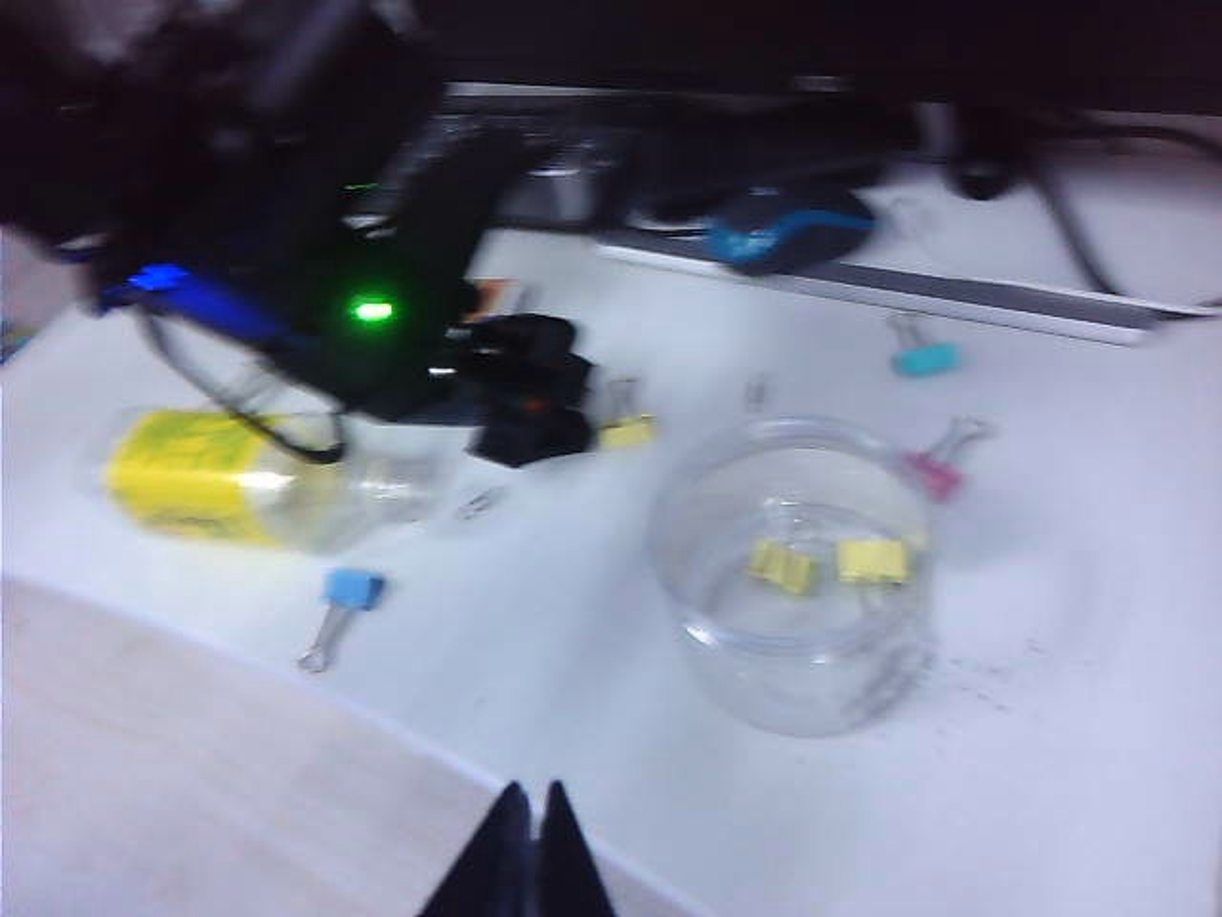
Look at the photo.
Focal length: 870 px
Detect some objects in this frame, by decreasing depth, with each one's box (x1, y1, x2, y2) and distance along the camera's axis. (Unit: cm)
1. black computer mouse: [705, 183, 876, 275], 45.7 cm
2. clear bottle: [101, 409, 433, 552], 40.6 cm
3. clear plastic bowl: [649, 416, 932, 736], 27.9 cm

